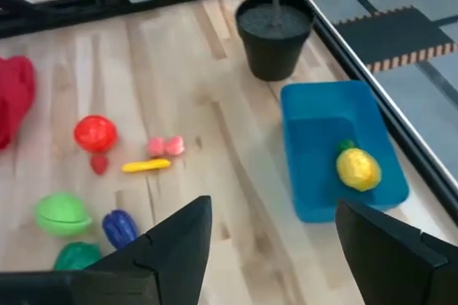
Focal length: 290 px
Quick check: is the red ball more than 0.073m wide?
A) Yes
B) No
B
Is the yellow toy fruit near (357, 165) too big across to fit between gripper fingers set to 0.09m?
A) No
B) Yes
A
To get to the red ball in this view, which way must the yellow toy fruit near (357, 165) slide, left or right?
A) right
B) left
B
